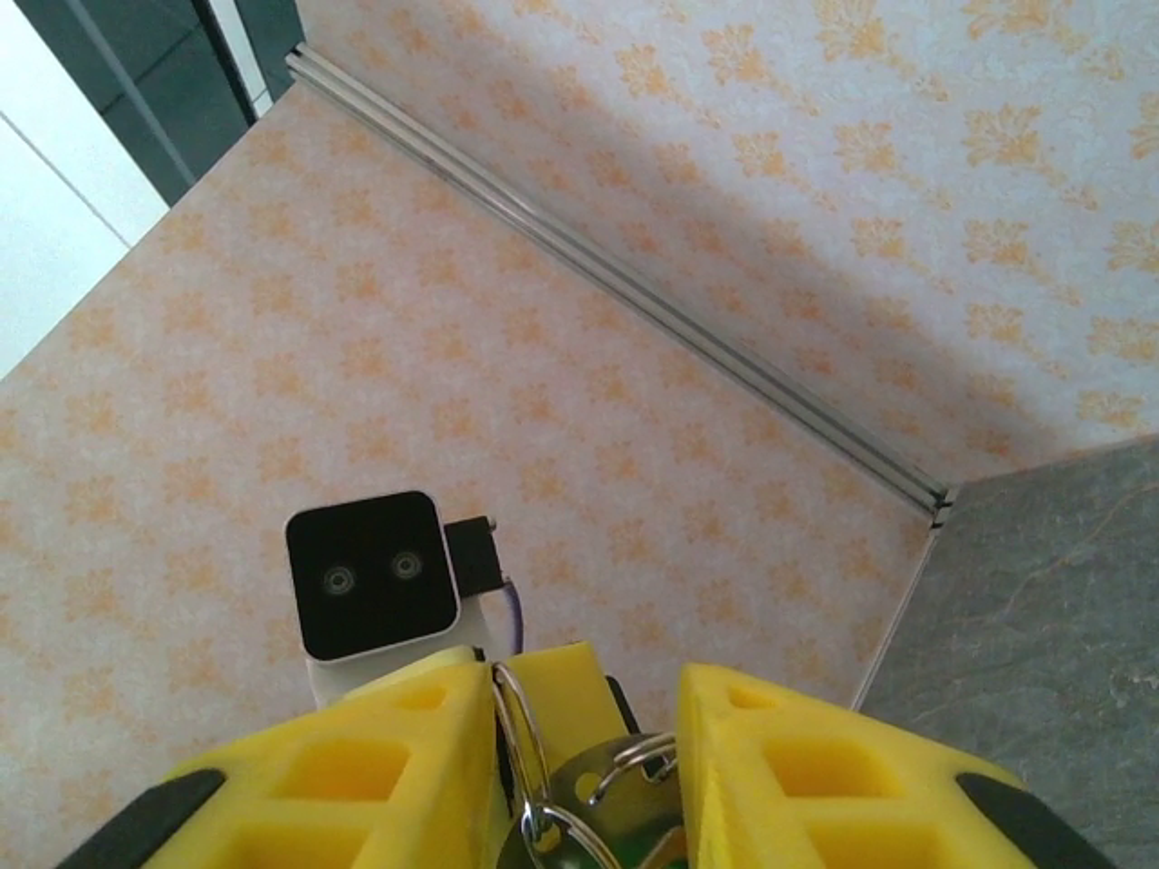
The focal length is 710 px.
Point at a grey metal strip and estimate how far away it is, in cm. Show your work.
Pixel: (312, 67)
Edge pixels: (291, 53), (941, 502)
Size in pixels = √((941 − 291)² + (502 − 53)²) = 790 px
True size ≈ 95.9 cm
Depth = focal length × true size / size in pixels = 710 × 95.9 / 790 = 86.2 cm
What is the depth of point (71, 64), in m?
2.018
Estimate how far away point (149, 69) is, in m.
2.507
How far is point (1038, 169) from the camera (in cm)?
46.8
